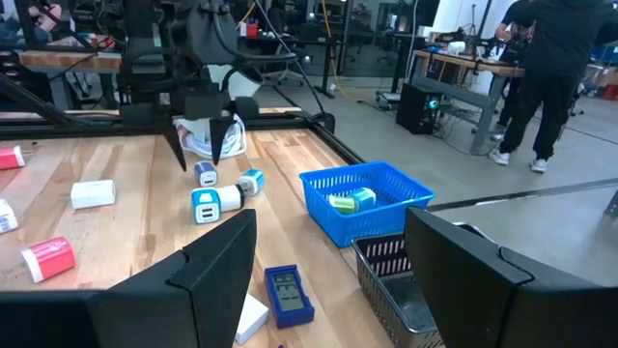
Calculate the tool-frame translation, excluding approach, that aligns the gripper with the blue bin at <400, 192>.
12.5 cm to the right, 13.3 cm down
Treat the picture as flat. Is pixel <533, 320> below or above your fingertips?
below
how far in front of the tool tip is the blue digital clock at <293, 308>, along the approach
approximately 13.5 cm
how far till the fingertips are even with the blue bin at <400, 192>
approximately 32.8 cm
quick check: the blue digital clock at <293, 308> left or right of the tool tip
left
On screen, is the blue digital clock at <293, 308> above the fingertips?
no
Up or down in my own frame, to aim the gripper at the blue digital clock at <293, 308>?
down
